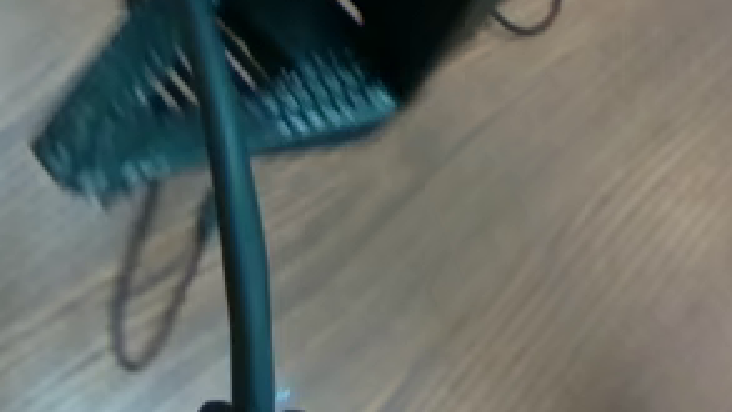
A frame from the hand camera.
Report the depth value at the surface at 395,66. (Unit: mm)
183 mm
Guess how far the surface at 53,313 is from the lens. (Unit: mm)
434 mm
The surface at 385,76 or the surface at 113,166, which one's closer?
the surface at 113,166
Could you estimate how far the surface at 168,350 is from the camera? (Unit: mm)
457 mm
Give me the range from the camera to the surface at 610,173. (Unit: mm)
638 mm
